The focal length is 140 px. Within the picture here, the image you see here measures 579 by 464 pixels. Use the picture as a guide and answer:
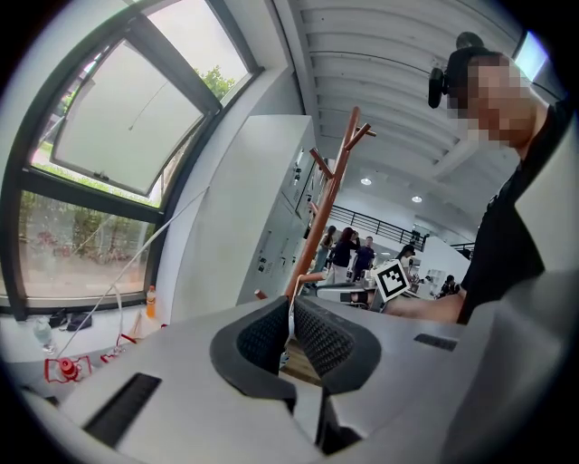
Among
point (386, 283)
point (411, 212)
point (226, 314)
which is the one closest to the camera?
point (226, 314)

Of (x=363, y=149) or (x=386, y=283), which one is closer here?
(x=386, y=283)

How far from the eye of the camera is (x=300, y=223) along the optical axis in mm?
1139

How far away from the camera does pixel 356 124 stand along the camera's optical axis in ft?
1.21

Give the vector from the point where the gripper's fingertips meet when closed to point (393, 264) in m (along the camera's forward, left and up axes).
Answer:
(0.149, -0.221, -0.021)

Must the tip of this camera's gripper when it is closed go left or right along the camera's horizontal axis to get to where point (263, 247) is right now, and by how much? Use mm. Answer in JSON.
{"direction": "left", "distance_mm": 132}

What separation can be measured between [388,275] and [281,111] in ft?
4.86

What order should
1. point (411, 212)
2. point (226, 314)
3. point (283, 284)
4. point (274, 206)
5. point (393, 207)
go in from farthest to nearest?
point (393, 207)
point (411, 212)
point (283, 284)
point (274, 206)
point (226, 314)

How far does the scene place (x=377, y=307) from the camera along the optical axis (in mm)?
244

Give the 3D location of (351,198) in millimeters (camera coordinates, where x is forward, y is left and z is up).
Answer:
(5760, -2747, 1446)

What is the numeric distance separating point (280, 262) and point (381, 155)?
2138mm

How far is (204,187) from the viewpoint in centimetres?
70.5

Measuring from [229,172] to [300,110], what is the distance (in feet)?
4.80

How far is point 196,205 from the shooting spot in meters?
0.70

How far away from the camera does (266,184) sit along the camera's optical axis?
59.3 centimetres

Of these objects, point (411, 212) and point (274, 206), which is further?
point (411, 212)

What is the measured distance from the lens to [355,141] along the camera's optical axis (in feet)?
1.09

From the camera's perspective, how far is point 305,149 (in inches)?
27.29

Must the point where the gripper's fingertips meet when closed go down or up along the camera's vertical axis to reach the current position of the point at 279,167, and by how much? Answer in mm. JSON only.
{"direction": "up", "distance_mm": 347}

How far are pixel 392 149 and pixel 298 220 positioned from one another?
1.98 metres

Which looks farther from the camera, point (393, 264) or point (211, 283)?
point (211, 283)

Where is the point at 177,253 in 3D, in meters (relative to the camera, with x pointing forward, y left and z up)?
(0.685, 0.682, -0.135)

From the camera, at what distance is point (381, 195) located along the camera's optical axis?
5.03 meters

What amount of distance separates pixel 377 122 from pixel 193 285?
2.53 meters

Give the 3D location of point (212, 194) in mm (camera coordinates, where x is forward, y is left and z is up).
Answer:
(677, 429, 201)

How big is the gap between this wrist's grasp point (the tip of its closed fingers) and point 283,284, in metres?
1.32

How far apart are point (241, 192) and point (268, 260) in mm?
382
